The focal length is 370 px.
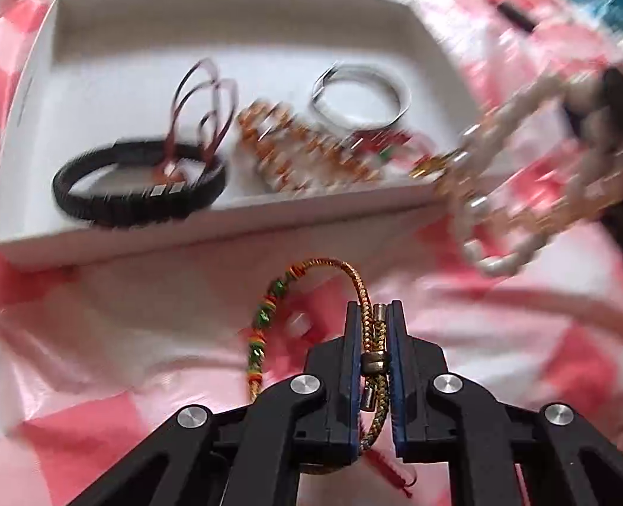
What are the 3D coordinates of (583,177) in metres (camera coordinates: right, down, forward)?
(0.065, -0.017, 0.069)

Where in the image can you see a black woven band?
(143, 197)

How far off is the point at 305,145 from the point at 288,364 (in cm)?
11.5

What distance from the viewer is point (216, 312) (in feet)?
0.502

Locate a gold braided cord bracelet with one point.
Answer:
(365, 309)

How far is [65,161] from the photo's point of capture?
0.158 metres

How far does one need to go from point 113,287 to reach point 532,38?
0.610 meters

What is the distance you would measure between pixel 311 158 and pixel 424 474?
16.4 cm

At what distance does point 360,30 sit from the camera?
10.38 inches

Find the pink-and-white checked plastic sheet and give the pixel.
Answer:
[45, 368]

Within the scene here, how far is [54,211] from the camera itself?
0.148 m

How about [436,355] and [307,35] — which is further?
[307,35]

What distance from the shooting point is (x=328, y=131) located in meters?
0.212

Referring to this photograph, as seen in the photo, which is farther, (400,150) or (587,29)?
(587,29)

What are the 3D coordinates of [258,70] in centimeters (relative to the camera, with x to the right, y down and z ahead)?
(-3.8, -11.8, 21.6)

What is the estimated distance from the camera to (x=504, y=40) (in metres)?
0.293

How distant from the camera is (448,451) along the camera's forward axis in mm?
65

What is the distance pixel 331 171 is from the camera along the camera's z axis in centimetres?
19.7

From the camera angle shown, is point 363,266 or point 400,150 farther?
point 400,150

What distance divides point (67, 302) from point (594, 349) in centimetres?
28.8
